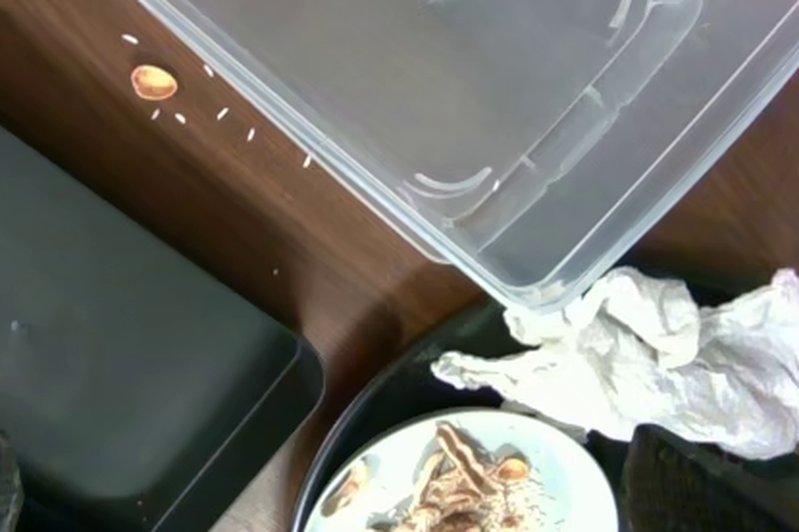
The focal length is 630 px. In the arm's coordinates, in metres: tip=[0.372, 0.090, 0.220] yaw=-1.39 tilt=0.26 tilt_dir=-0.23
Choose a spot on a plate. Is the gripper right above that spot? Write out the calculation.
Plate: at (384, 498)
Where the gripper would land: (278, 210)
Error right in the picture ≈ 0.058 m
Error up in the picture ≈ -0.166 m
Picture right, in the arm's axes = (cos(yaw), sin(yaw)) = (cos(-1.39), sin(-1.39)) = (0.180, -0.984)
Picture up, in the arm's axes = (-sin(yaw), cos(yaw)) = (0.984, 0.180)
Move = error right * picture right + error up * picture up = 0.058 * (0.180, -0.984) + (-0.166) * (0.984, 0.180) = (-0.153, -0.087) m
Goal = tip + move = (0.372, 0.090) + (-0.153, -0.087) = (0.219, 0.003) m
Distance to move = sqrt((-0.153)^2 + (-0.087)^2) = 0.176 m
Lined up (within 0.02 m)? 0.176 >= 0.02, so no
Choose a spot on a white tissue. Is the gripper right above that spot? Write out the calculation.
White tissue: at (644, 357)
Where the gripper would land: (278, 210)
Error right in the picture ≈ 0.182 m
Error up in the picture ≈ -0.071 m
Picture right, in the arm's axes = (cos(yaw), sin(yaw)) = (cos(-1.39), sin(-1.39)) = (0.180, -0.984)
Picture up, in the arm's axes = (-sin(yaw), cos(yaw)) = (0.984, 0.180)
Move = error right * picture right + error up * picture up = 0.182 * (0.180, -0.984) + (-0.071) * (0.984, 0.180) = (-0.037, -0.192) m
Goal = tip + move = (0.372, 0.090) + (-0.037, -0.192) = (0.335, -0.102) m
Distance to move = sqrt((-0.037)^2 + (-0.192)^2) = 0.196 m
Lined up (within 0.02 m)? 0.196 >= 0.02, so no
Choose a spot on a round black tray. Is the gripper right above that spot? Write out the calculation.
Round black tray: at (405, 394)
Where the gripper would land: (278, 210)
Error right in the picture ≈ 0.068 m
Error up in the picture ≈ -0.102 m
Picture right, in the arm's axes = (cos(yaw), sin(yaw)) = (cos(-1.39), sin(-1.39)) = (0.180, -0.984)
Picture up, in the arm's axes = (-sin(yaw), cos(yaw)) = (0.984, 0.180)
Move = error right * picture right + error up * picture up = 0.068 * (0.180, -0.984) + (-0.102) * (0.984, 0.180) = (-0.088, -0.085) m
Goal = tip + move = (0.372, 0.090) + (-0.088, -0.085) = (0.284, 0.005) m
Distance to move = sqrt((-0.088)^2 + (-0.085)^2) = 0.122 m
Lined up (within 0.02 m)? 0.122 >= 0.02, so no
